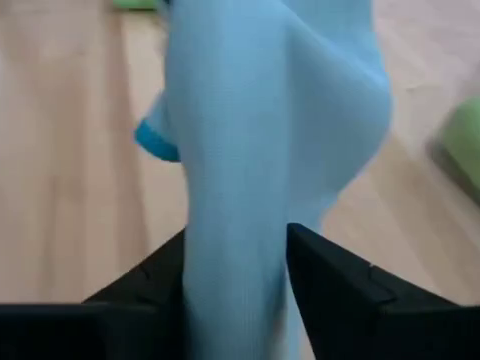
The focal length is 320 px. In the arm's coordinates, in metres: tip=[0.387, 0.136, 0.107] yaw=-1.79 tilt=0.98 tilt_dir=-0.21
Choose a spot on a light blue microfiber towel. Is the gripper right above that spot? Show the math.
Light blue microfiber towel: at (270, 115)
Spot straight below the gripper: (241, 236)
Gap right in the image ≈ 0.004 m
Gap up in the image ≈ 0.007 m
Image right, in the arm's axes = (cos(yaw), sin(yaw)) = (cos(-1.79), sin(-1.79)) = (-0.217, -0.976)
Image up, in the arm's axes = (-sin(yaw), cos(yaw)) = (0.976, -0.217)
Move = gap right × image right + gap up × image up = 0.004 × (-0.217, -0.976) + 0.007 × (0.976, -0.217) = (0.006, -0.005) m
Target = tip + move = (0.387, 0.136) + (0.006, -0.005) = (0.393, 0.131) m
Distance to move = √(0.006² + (-0.005)²) = 0.008 m
Lined up (within 0.02 m)? 0.008 < 0.02, so yes
